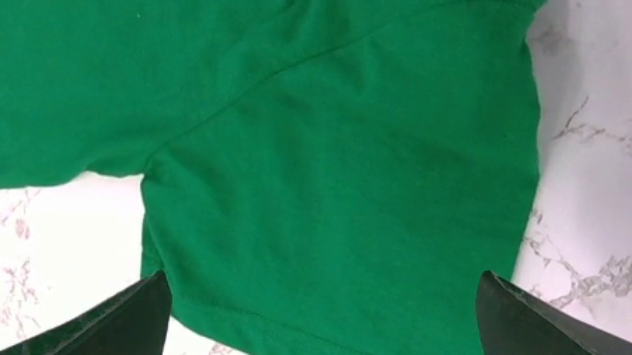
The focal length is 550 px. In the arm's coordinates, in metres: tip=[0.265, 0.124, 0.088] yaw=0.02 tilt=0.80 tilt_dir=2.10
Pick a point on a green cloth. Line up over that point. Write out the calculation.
Green cloth: pixel (294, 49)
Spot straight below the gripper: (406, 234)
Error right in the picture ≈ -0.044 m
Error up in the picture ≈ 0.070 m
Picture right, in the arm's axes = (cos(yaw), sin(yaw)) = (cos(0.02), sin(0.02)) = (1.000, 0.020)
Picture up, in the arm's axes = (-sin(yaw), cos(yaw)) = (-0.020, 1.000)
Move = error right × picture right + error up × picture up = -0.044 × (1.000, 0.020) + 0.070 × (-0.020, 1.000) = (-0.045, 0.069) m
Target = tip + move = (0.265, 0.124) + (-0.045, 0.069) = (0.220, 0.193) m
Length of the move = √((-0.045)² + 0.069²) = 0.082 m
Already lined up (within 0.02 m)? 0.082 ≥ 0.02, so no
